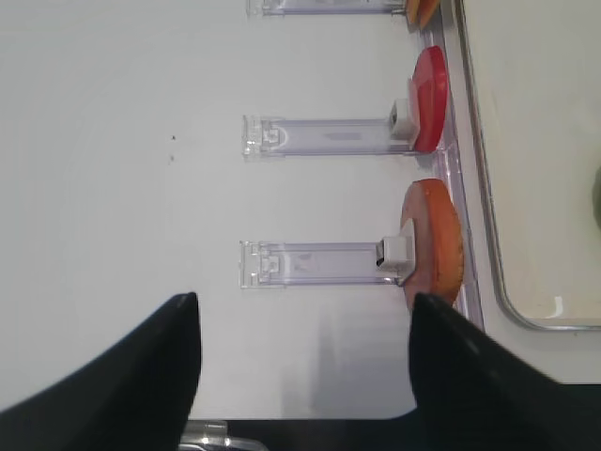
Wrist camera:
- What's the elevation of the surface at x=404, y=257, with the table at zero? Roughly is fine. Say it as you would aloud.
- forty-four millimetres
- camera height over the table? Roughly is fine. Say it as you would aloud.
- three hundred sixty-three millimetres
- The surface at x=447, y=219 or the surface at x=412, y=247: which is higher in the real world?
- the surface at x=447, y=219
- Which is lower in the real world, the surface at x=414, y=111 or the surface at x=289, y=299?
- the surface at x=289, y=299
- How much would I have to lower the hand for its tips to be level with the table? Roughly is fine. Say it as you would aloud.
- two hundred forty millimetres
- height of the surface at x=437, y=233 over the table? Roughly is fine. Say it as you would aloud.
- ninety-five millimetres
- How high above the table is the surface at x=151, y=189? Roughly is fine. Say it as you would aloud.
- zero millimetres
